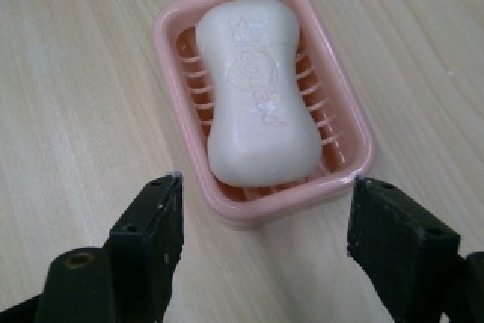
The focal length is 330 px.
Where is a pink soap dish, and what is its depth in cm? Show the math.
Position in the image: (249, 207)
Opposite edges: (181, 126), (341, 68)
Apparent span = √((341 − 181)² + (126 − 68)²) = 170 px
Physical span ≈ 8.3 cm
Depth = focal length × physical span / apparent span = 330 × 8.3 / 170 = 16.1 cm
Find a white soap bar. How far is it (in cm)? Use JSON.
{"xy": [264, 145], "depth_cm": 13.6}
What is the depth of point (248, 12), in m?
0.149
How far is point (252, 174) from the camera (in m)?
0.141
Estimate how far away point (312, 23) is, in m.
0.167
